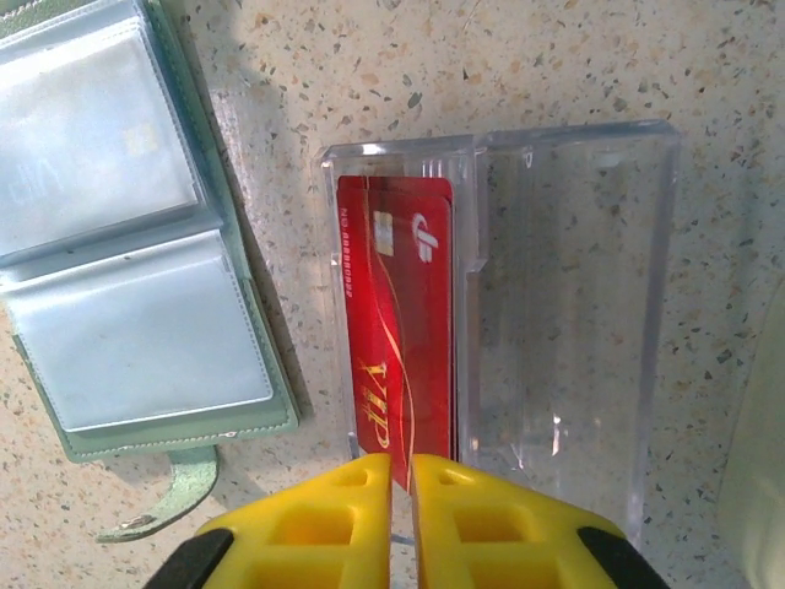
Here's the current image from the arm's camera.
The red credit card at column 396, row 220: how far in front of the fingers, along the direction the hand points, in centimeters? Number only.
4.2
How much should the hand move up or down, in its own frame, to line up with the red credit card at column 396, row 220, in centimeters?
up 3.9
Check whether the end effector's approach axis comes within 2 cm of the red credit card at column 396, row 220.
no
